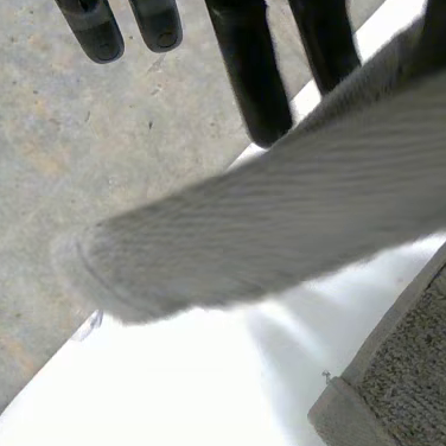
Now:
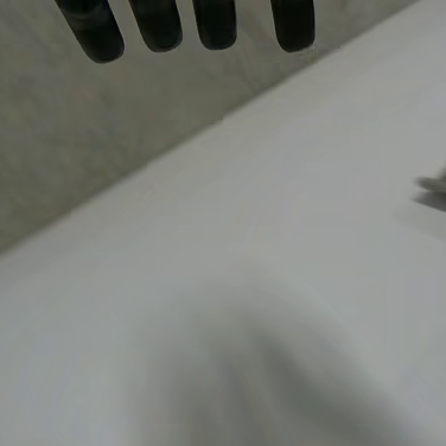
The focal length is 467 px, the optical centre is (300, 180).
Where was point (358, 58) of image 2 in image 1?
out of view
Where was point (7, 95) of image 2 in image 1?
[34, 144]
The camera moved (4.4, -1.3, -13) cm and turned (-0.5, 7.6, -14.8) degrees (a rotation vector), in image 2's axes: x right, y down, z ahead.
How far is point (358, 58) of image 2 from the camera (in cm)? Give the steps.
In image 1: out of view, so can't triangulate
Depth: about 70.7 cm
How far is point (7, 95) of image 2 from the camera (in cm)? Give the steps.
In image 1: (34, 144)
Lens distortion: small
Corrected for the turn = (34, 144) rotated by (0.5, -7.6, 14.8) degrees = (-34, 55)
Parallax in x = -34 - 7 = -41 px
Pixels from centre = -34 - 300 = -334 px
Depth = (focal length * move right - pixels from centre * move ahead) / parallax = (467 * 4.4 - (-334) * (-13)) / (-41) = (2054.8 - 4342) / (-41) = -2287.2 / (-41) = 55.8 cm
